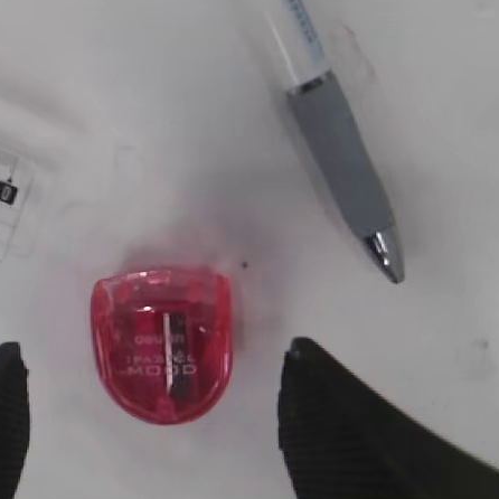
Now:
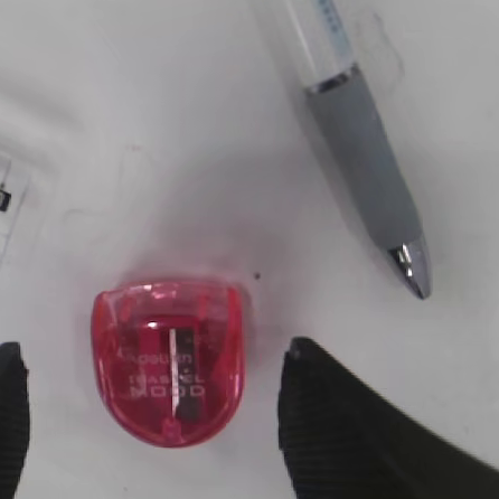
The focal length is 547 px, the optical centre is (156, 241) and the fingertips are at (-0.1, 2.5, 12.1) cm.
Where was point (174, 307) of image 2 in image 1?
[167, 293]
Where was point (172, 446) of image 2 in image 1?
[166, 424]
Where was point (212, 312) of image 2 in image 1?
[203, 297]
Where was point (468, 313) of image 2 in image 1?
[438, 297]
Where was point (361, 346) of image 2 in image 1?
[341, 329]
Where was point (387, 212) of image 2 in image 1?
[362, 202]
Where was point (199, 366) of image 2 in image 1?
[191, 347]
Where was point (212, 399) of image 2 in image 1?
[203, 378]
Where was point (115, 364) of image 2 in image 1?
[113, 345]
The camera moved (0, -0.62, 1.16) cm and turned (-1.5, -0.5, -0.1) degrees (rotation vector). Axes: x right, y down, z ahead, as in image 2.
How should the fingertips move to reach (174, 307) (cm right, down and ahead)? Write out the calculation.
In image 1: (167, 293)
Lens distortion: small
Corrected for the turn = (167, 293) rotated by (1.5, 0.5, 0.1) degrees = (172, 279)
Parallax in y = 279 - 307 = -28 px
Pixels from centre = 279 - 241 = 38 px
Depth = (focal length * move down - pixels from centre * move ahead) / parallax = (547 * (-0.62) - 38 * 1.16) / (-28) = (-339.14 - 44.08) / (-28) = -383.22 / (-28) = 13.7 cm
Right of the camera = (x - centre x) * depth / focal length = (174 - 156) * 13.7 / 547 = 0.5 cm
Down from the camera = (y - centre y) * depth / focal length = (307 - 241) * 13.7 / 547 = 1.7 cm
Offset = (right, down, depth) - fingertips = (0.5, 1.7, 13.7) - (-0.1, 2.5, 12.1) = (0.6, -0.8, 1.6) cm
Between the fingers? no
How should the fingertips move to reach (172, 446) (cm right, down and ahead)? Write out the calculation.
In image 1: (166, 424)
Lens distortion: small
Corrected for the turn = (166, 424) rotated by (1.5, 0.5, 0.1) degrees = (170, 408)
Parallax in y = 408 - 446 = -38 px
Pixels from centre = 408 - 241 = 167 px
Depth = (focal length * move down - pixels from centre * move ahead) / parallax = (547 * (-0.62) - 167 * 1.16) / (-38) = (-339.14 - 193.72) / (-38) = -532.86 / (-38) = 14.0 cm
Right of the camera = (x - centre x) * depth / focal length = (172 - 156) * 14.0 / 547 = 0.4 cm
Down from the camera = (y - centre y) * depth / focal length = (446 - 241) * 14.0 / 547 = 5.2 cm
Offset = (right, down, depth) - fingertips = (0.4, 5.2, 14.0) - (-0.1, 2.5, 12.1) = (0.5, 2.7, 1.9) cm
Between the fingers? no
